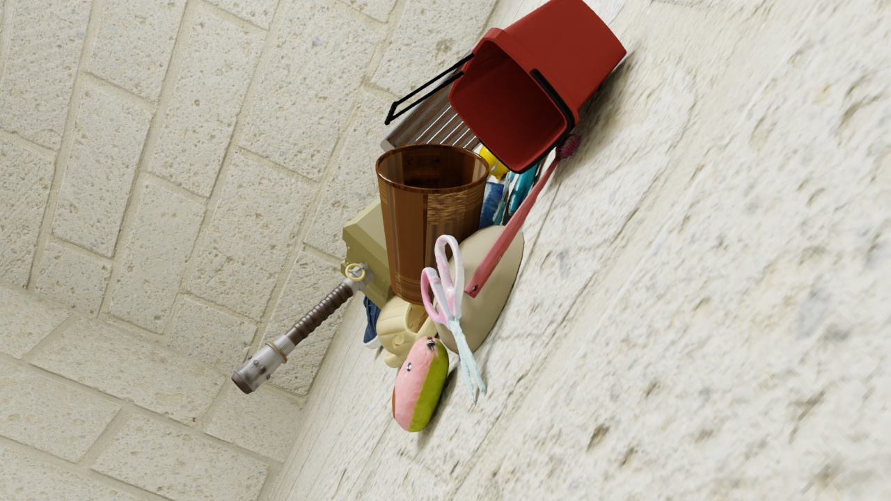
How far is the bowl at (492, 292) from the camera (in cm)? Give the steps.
Edges: (489, 226), (473, 351)
Physical span across the line of sight ≈ 13.8 cm
Apparent span = √((489 - 473)² + (351 - 226)²) = 126 px
Focal length ≈ 640 px
Depth = focal length × physical span / apparent span = 640 × 13.8 / 126 = 70.1 cm
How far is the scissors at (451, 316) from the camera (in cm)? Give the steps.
Edges: (444, 234), (475, 403)
Physical span across the line of sight ≈ 16.4 cm
Apparent span = √((475 - 444)² + (403 - 234)²) = 172 px
Depth = focal length × physical span / apparent span = 640 × 16.4 / 172 = 61.0 cm
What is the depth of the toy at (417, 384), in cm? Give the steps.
Edges: (437, 337), (402, 428)
Physical span across the line of sight ≈ 10.9 cm
Apparent span = √((437 - 402)² + (428 - 337)²) = 97 px
Depth = focal length × physical span / apparent span = 640 × 10.9 / 97 = 71.9 cm
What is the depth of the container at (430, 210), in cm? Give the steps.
Edges: (421, 144), (421, 304)
Physical span across the line of sight ≈ 19.7 cm
Apparent span = 304 - 144 = 160 px
Depth = focal length × physical span / apparent span = 640 × 19.7 / 160 = 78.8 cm
